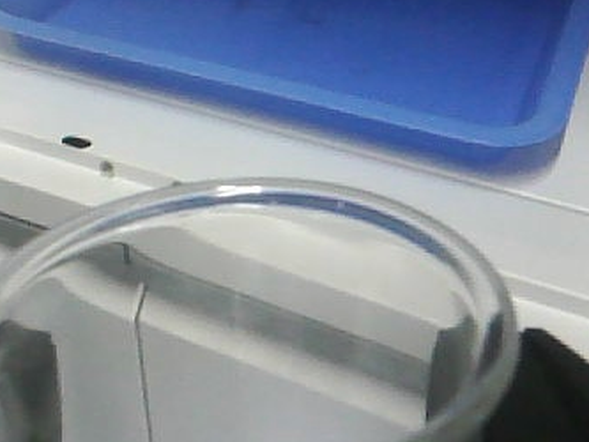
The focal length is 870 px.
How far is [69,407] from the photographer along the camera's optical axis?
16.93 inches

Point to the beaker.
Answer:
(223, 366)

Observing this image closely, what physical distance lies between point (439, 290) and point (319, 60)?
39.1 cm

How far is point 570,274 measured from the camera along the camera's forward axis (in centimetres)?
37.5

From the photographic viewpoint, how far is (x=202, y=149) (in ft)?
1.419

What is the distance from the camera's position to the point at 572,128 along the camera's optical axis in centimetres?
45.6

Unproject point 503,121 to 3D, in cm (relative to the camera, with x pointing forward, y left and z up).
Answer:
(45.3, -10.7, 5.1)

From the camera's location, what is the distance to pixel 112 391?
16.53 inches

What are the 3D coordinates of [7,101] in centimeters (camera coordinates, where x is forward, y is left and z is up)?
(45.9, 15.3, 6.4)

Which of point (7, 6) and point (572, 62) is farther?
point (7, 6)

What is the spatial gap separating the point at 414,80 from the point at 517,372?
39.2 centimetres

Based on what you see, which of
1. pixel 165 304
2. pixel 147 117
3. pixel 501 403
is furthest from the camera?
pixel 147 117

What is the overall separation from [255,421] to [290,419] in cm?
2.4

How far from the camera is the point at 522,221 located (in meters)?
0.399

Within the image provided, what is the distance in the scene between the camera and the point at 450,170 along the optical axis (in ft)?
1.390

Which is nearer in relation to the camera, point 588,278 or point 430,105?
point 588,278

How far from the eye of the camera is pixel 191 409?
0.418 metres

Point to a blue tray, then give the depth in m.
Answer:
(285,4), 0.544 m

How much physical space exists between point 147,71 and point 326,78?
0.099 metres
